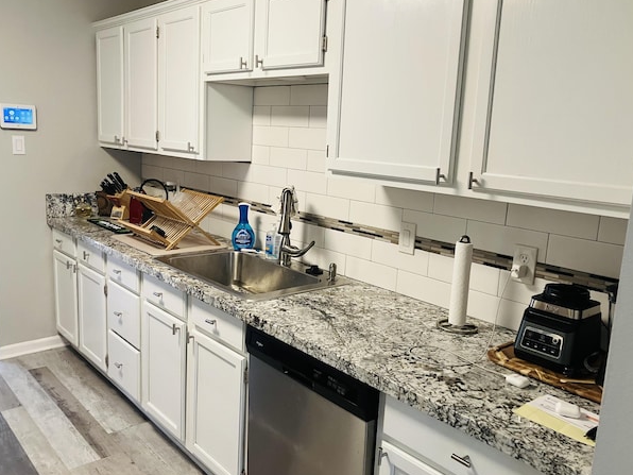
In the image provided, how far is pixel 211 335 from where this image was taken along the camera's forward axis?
2.20 m

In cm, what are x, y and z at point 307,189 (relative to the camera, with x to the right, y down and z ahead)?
(-4, -24, 268)

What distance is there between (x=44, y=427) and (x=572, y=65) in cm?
284

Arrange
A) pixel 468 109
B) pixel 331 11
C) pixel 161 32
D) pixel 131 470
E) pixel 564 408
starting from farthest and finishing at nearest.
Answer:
pixel 161 32 → pixel 131 470 → pixel 331 11 → pixel 468 109 → pixel 564 408

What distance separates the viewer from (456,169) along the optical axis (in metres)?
1.64

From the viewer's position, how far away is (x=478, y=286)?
6.44ft

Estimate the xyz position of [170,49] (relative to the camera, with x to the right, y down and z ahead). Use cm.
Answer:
(-79, -101, 292)

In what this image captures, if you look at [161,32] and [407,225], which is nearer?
[407,225]

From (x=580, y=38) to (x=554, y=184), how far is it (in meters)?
0.36

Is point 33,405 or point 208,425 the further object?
point 33,405

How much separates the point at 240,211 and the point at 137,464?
1313mm

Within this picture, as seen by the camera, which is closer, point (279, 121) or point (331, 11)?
point (331, 11)

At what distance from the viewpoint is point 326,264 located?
260 centimetres

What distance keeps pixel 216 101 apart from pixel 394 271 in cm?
129

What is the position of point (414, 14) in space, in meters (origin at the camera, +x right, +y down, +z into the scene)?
(0.30, -0.69, 1.68)

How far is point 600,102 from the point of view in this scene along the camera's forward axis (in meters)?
1.30

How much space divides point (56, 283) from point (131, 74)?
58.2 inches

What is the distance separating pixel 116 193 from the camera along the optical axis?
3707 mm

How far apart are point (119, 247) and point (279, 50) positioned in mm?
1368

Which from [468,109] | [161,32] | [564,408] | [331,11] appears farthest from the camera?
[161,32]

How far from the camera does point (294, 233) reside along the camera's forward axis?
9.07 feet

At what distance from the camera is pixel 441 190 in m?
1.69

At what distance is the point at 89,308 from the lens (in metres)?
3.27
